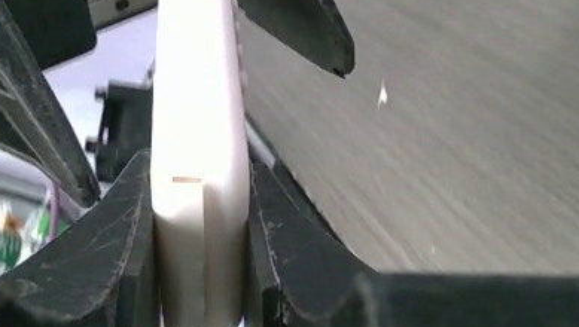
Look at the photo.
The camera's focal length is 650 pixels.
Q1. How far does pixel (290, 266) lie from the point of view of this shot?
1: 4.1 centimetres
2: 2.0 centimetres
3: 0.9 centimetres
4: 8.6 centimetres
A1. 4

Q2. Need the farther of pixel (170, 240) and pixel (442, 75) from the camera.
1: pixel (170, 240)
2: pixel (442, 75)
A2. 2

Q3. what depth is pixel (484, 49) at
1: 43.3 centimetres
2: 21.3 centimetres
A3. 1

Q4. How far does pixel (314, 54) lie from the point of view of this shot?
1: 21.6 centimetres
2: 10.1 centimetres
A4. 1

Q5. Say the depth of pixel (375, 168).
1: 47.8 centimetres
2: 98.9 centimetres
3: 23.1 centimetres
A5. 1

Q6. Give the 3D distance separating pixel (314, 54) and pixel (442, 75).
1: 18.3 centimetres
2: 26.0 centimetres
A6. 2

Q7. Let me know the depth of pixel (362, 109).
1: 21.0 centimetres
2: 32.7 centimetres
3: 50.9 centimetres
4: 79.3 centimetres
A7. 3

